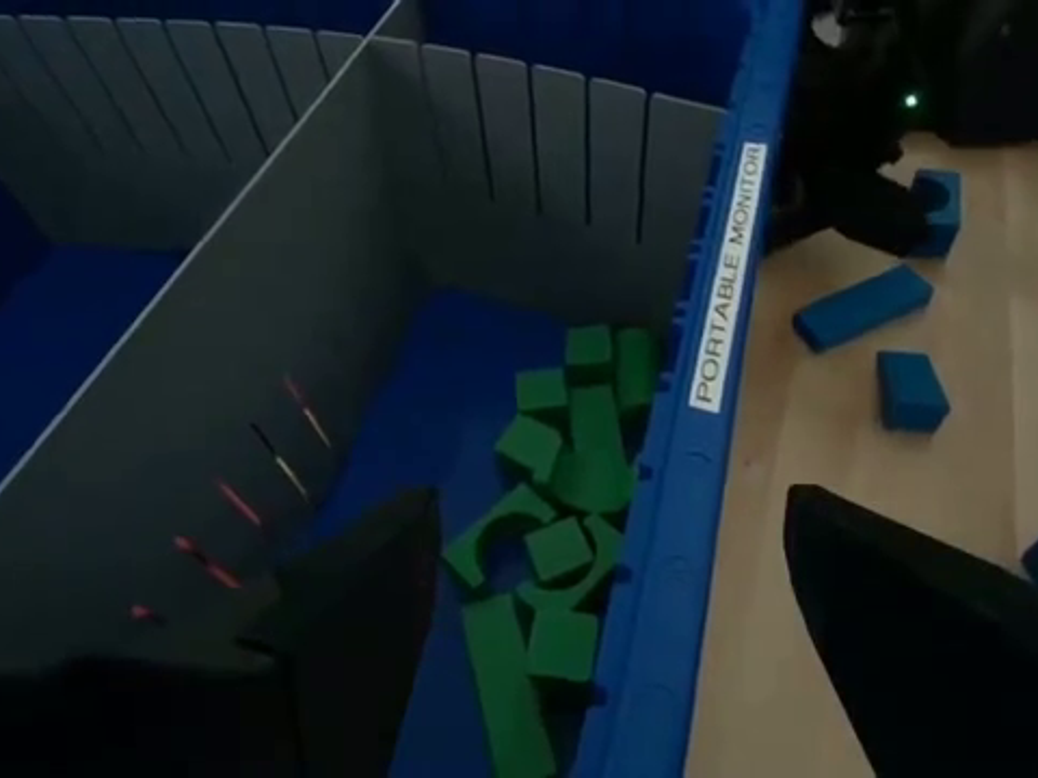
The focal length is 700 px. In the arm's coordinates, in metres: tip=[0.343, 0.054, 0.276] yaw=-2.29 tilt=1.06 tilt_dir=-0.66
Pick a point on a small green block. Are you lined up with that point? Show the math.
Small green block: pixel (563, 645)
Where the gripper would land, going straight down: (634, 677)
Offset right in the picture ≈ -0.031 m
Offset up in the picture ≈ 0.060 m
Picture right, in the arm's axes = (cos(yaw), sin(yaw)) = (cos(-2.29), sin(-2.29)) = (-0.659, -0.752)
Picture up, in the arm's axes = (-sin(yaw), cos(yaw)) = (0.752, -0.659)
Move = offset right × picture right + offset up × picture up = -0.031 × (-0.659, -0.752) + 0.060 × (0.752, -0.659) = (0.066, -0.016) m
Target = tip + move = (0.343, 0.054) + (0.066, -0.016) = (0.409, 0.038) m
Distance to move = √(0.066² + (-0.016)²) = 0.068 m
Lined up (within 0.02 m)? 0.068 ≥ 0.02, so no
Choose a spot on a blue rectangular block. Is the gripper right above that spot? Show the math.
Blue rectangular block: pixel (850, 312)
Where the gripper would land, going straight down: (634, 677)
Offset right in the picture ≈ 0.157 m
Offset up in the picture ≈ 0.284 m
Picture right, in the arm's axes = (cos(yaw), sin(yaw)) = (cos(-2.29), sin(-2.29)) = (-0.659, -0.752)
Picture up, in the arm's axes = (-sin(yaw), cos(yaw)) = (0.752, -0.659)
Move = offset right × picture right + offset up × picture up = 0.157 × (-0.659, -0.752) + 0.284 × (0.752, -0.659) = (0.110, -0.305) m
Target = tip + move = (0.343, 0.054) + (0.110, -0.305) = (0.453, -0.251) m
Distance to move = √(0.110² + (-0.305)²) = 0.324 m
Lined up (within 0.02 m)? 0.324 ≥ 0.02, so no
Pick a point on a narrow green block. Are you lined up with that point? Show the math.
Narrow green block: pixel (520, 511)
Where the gripper would land, going straight down: (634, 677)
Offset right in the picture ≈ -0.058 m
Offset up in the picture ≈ 0.145 m
Picture right, in the arm's axes = (cos(yaw), sin(yaw)) = (cos(-2.29), sin(-2.29)) = (-0.659, -0.752)
Picture up, in the arm's axes = (-sin(yaw), cos(yaw)) = (0.752, -0.659)
Move = offset right × picture right + offset up × picture up = -0.058 × (-0.659, -0.752) + 0.145 × (0.752, -0.659) = (0.147, -0.052) m
Target = tip + move = (0.343, 0.054) + (0.147, -0.052) = (0.490, 0.002) m
Distance to move = √(0.147² + (-0.052)²) = 0.156 m
Lined up (within 0.02 m)? 0.156 ≥ 0.02, so no
